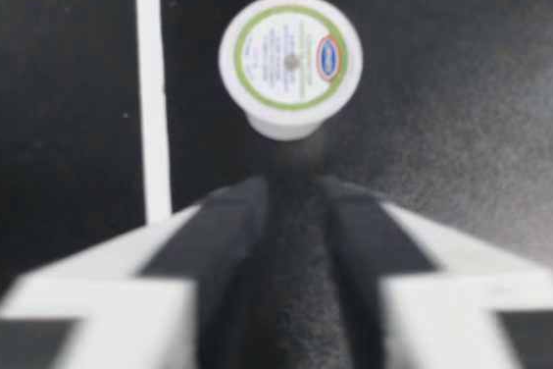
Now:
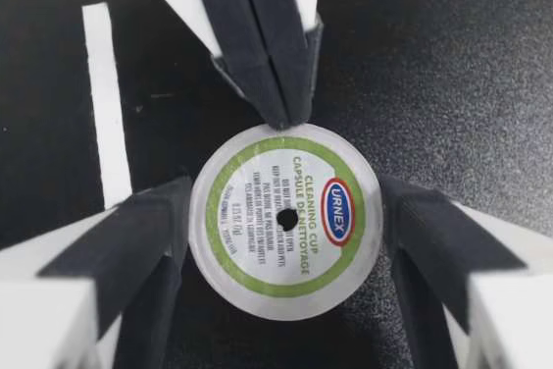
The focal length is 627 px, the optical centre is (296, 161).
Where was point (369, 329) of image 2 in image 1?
[338, 169]
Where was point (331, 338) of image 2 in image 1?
[310, 173]
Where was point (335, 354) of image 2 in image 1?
[312, 185]
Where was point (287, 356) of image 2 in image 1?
[276, 183]
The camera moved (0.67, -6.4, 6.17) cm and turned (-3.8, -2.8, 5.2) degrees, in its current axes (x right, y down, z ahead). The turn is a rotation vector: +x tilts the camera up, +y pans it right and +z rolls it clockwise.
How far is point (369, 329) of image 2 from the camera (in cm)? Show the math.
Match in image 1: (338, 169)
Lens distortion: small
Without the rotation = (338, 169) rotated by (3.8, 2.8, -5.2) degrees = (368, 122)
Shift in y = 122 - 329 = -207 px
Pixels from centre = 122 - 161 = -39 px
Depth = (focal length * move down - pixels from centre * move ahead) / shift = (627 * (-6.4) - (-39) * 6.17) / (-207) = (-4012.8 - (-240.63)) / (-207) = -3772.17 / (-207) = 18.2 cm
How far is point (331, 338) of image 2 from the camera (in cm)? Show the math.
Match in image 1: (310, 173)
Lens distortion: small
Without the rotation = (310, 173) rotated by (3.8, 2.8, -5.2) degrees = (340, 129)
Shift in y = 129 - 338 = -209 px
Pixels from centre = 129 - 161 = -32 px
Depth = (focal length * move down - pixels from centre * move ahead) / shift = (627 * (-6.4) - (-32) * 6.17) / (-209) = (-4012.8 - (-197.44)) / (-209) = -3815.36 / (-209) = 18.3 cm
